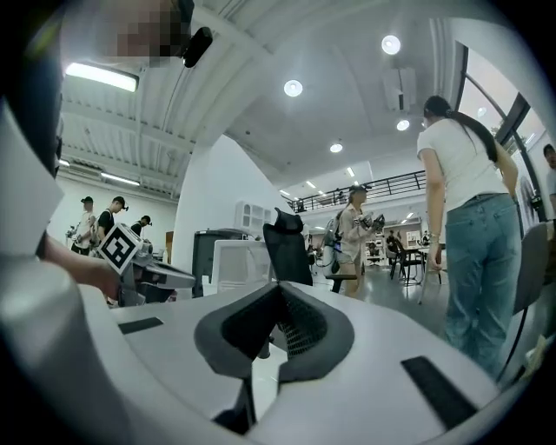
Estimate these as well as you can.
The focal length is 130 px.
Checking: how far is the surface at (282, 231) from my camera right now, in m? About 0.97 metres from the camera.
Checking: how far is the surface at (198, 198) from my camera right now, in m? About 1.71 metres from the camera.
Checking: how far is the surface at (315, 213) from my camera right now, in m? About 6.36 metres from the camera.
